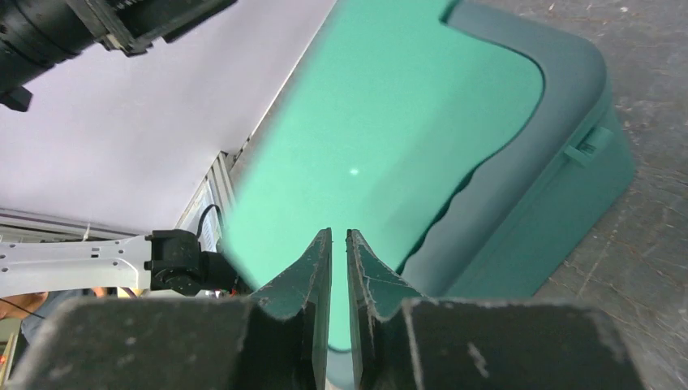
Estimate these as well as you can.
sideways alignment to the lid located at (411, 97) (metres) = 0.04 to the right
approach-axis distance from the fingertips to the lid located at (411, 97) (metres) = 0.08
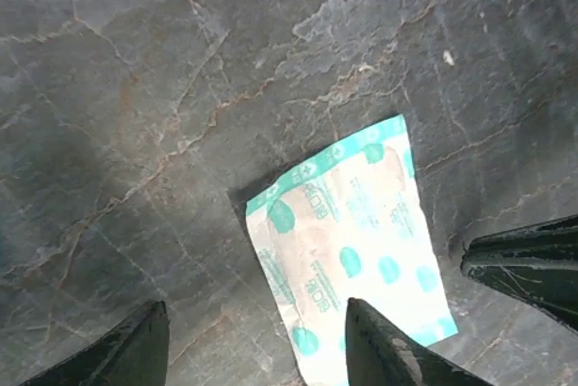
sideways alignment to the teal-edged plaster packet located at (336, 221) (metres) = 0.03 to the right
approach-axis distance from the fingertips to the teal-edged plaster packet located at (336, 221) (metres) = 0.04
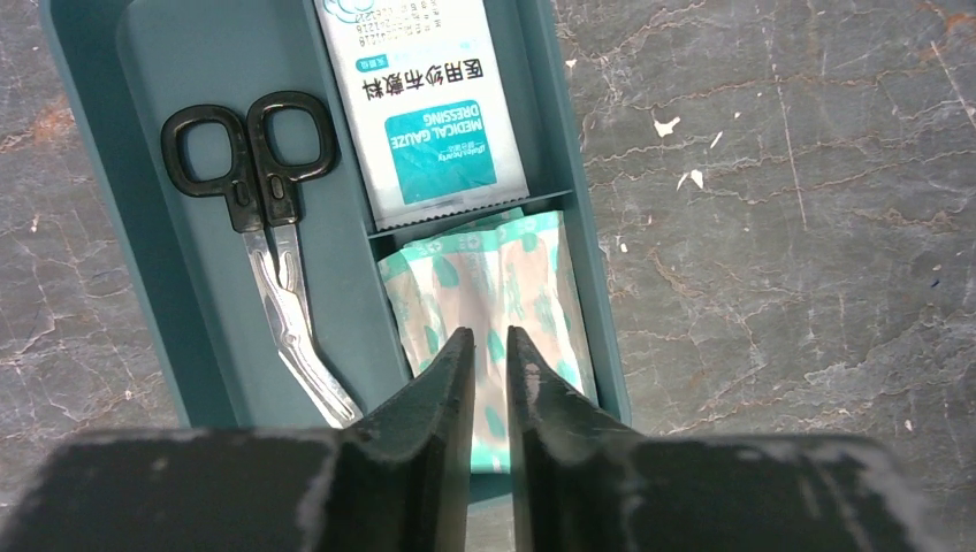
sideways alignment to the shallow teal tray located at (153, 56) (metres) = 0.12 to the left
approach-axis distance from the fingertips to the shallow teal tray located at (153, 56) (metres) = 0.10
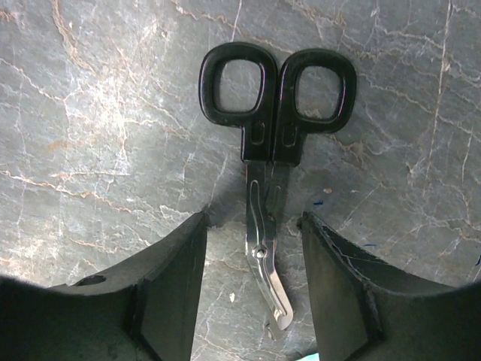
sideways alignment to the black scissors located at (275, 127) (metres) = 0.01 to the right
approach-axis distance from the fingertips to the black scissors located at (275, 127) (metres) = 0.02
